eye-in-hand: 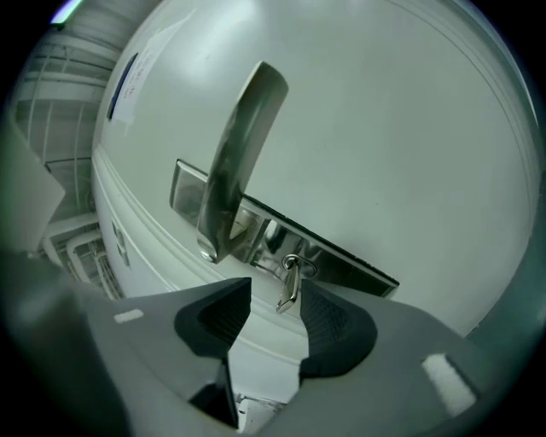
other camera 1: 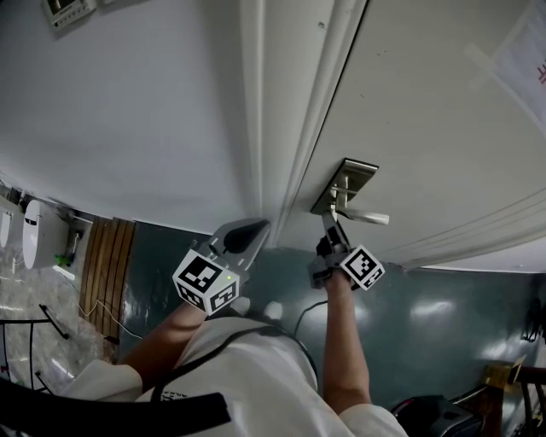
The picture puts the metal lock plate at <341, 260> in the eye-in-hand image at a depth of 126 millimeters.
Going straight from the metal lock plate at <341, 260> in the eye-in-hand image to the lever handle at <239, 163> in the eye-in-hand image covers 133 millimeters.
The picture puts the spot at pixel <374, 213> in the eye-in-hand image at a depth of 107 millimeters.
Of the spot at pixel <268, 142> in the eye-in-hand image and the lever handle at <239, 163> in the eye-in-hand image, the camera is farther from the spot at pixel <268, 142> in the eye-in-hand image.
